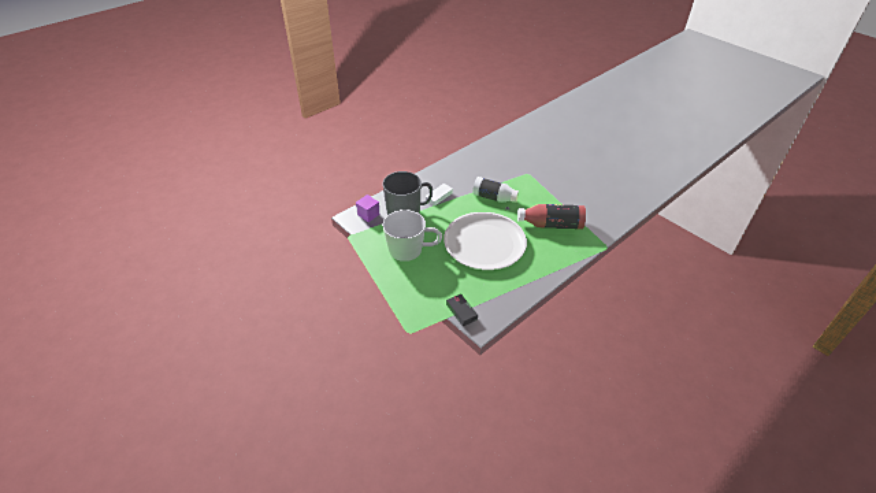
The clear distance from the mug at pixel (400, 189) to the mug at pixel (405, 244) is 29 mm.
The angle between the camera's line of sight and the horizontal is 45 deg.
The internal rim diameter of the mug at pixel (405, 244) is 93 mm.
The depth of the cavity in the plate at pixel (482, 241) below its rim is 15 mm.
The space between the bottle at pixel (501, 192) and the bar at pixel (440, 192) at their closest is 55 mm.
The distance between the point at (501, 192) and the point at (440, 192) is 158 mm.
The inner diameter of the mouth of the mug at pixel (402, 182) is 88 mm.
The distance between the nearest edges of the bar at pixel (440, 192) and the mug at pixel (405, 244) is 129 mm.
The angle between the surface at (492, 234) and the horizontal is 0 deg.
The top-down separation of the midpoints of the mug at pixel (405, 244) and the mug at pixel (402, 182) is 122 mm.
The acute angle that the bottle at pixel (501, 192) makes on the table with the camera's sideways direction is 23 deg.
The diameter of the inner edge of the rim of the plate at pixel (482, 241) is 185 mm.
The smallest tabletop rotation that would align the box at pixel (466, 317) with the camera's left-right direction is 60 deg.
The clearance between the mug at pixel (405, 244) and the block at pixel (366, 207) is 89 mm.
